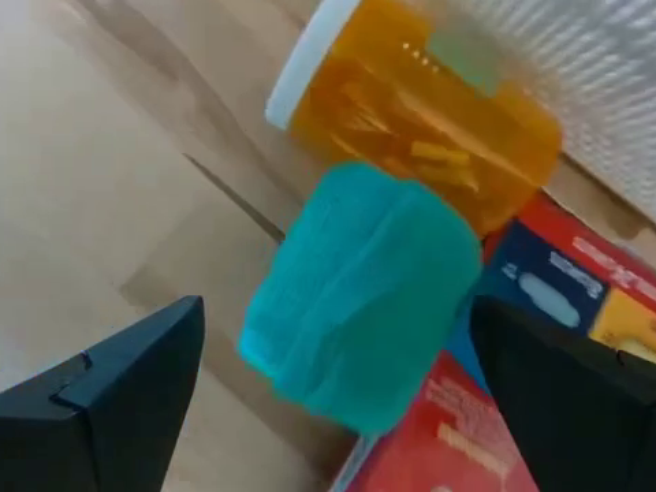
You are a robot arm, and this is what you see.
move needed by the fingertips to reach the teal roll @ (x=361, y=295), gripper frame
right 0.1 in, up 0.3 in, back 0.1 in
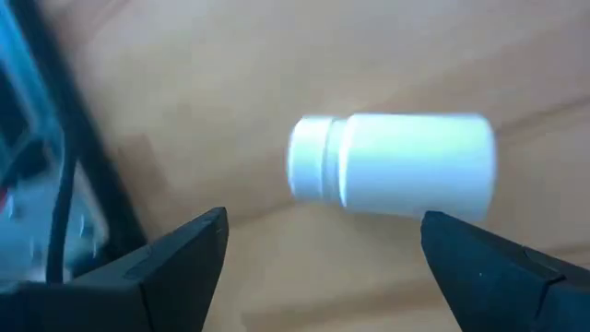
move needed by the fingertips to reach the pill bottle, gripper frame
right 1.0 in, up 0.7 in, forward 0.3 in
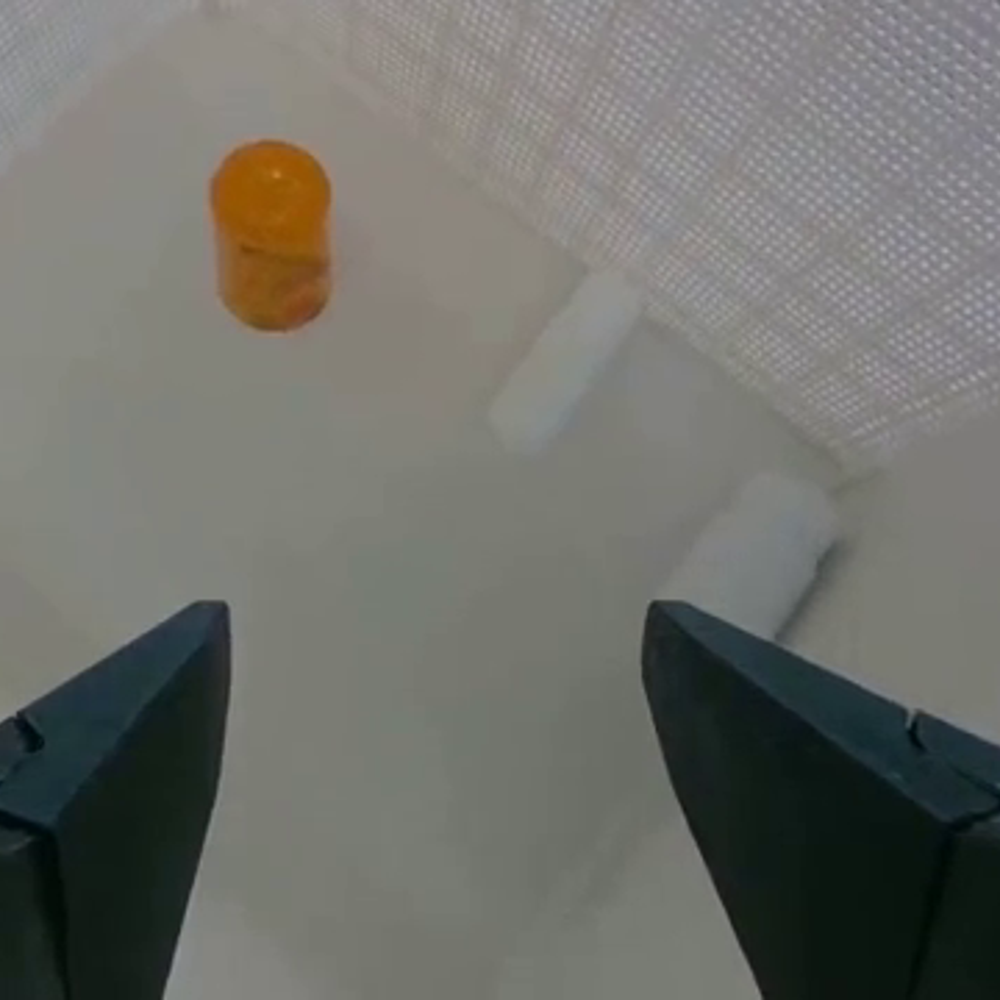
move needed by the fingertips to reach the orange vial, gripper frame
left 1.7 in, up 1.3 in, forward 7.7 in
